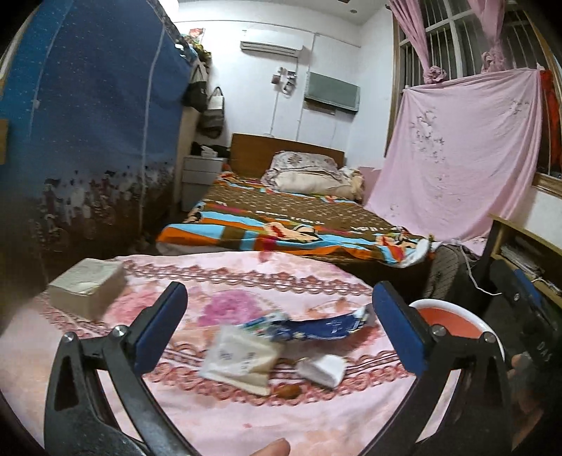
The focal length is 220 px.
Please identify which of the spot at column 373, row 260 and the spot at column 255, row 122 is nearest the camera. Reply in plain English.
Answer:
Comparing the spot at column 373, row 260 with the spot at column 255, row 122, the nearer to the camera is the spot at column 373, row 260.
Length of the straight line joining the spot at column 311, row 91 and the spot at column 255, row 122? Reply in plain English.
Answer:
distance from the spot at column 311, row 91 to the spot at column 255, row 122 is roughly 0.82 meters
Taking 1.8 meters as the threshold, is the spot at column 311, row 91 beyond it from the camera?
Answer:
Yes.
